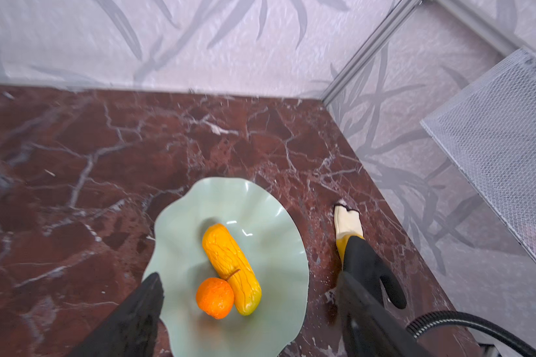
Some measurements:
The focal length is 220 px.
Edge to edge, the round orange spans two inches.
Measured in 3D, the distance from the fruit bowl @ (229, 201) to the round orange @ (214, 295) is five inches.
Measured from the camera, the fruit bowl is fourteen inches away.
